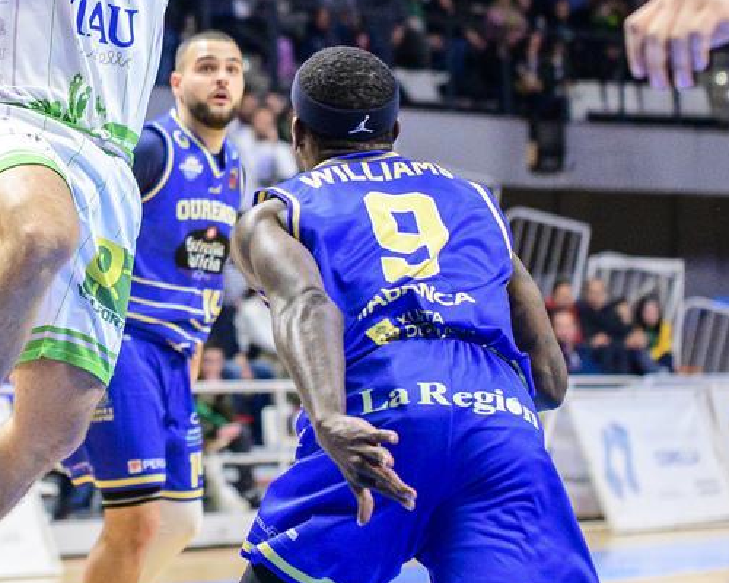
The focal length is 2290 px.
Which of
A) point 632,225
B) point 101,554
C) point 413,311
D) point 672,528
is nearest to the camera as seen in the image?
point 413,311

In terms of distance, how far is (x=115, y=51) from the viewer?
5674 mm

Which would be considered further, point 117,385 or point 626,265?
point 626,265

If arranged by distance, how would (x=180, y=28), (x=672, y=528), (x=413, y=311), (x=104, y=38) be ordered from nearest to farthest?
(x=413, y=311) < (x=104, y=38) < (x=672, y=528) < (x=180, y=28)

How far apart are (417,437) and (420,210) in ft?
1.63

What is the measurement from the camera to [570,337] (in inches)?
793

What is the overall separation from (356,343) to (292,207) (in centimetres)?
31

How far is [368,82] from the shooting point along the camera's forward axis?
4604 mm

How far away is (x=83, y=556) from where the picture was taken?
51.7 feet

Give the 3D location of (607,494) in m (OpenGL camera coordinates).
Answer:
(1.89, -1.58, -18.18)

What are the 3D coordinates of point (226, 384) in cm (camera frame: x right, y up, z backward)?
(-99, -66, -1641)

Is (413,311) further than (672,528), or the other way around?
(672,528)

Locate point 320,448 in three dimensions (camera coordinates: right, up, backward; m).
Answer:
(-0.08, -0.30, -4.35)

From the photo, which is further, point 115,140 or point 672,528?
point 672,528

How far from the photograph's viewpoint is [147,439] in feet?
23.0

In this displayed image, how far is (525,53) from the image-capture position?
26245 millimetres

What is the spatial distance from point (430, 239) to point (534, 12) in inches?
933

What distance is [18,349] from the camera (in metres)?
5.24

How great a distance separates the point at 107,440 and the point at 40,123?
1.72m

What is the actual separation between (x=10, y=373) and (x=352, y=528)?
1.50 meters

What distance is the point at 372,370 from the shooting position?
434cm

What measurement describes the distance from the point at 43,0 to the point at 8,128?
1.12ft

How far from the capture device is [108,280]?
5592mm
